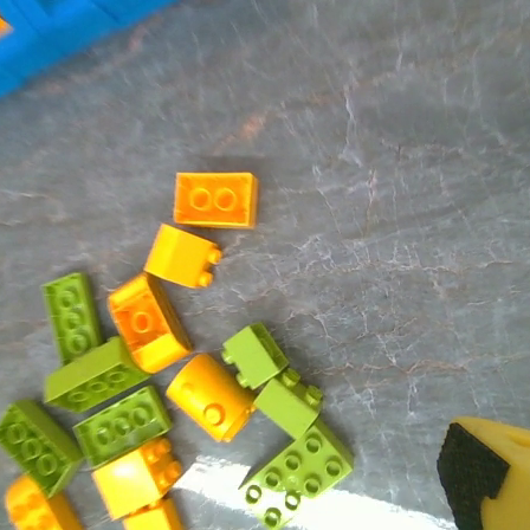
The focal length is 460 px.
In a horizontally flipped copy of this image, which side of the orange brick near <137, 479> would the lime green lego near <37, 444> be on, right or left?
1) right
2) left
1
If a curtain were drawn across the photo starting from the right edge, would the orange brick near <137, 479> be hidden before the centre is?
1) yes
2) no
2
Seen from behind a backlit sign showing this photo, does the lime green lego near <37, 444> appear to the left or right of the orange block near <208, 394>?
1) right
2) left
1
